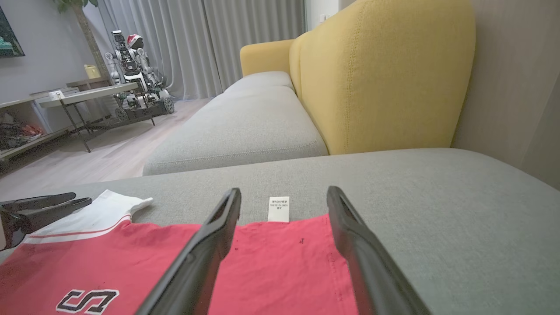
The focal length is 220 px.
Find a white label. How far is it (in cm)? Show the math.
Location: (278, 208)
Edges: (278, 197), (278, 222)
Size in pixels = 222 - 197 = 25 px
True size ~ 3.3 cm
Depth = focal length * true size / size in pixels = 220 * 3.3 / 25 = 29.0 cm
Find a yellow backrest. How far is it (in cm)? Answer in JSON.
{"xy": [380, 78], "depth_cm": 47.9}
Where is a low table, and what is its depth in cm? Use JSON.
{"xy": [88, 93], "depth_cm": 175.0}
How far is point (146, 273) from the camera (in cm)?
22.8
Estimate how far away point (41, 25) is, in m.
2.122
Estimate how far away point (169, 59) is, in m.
3.255
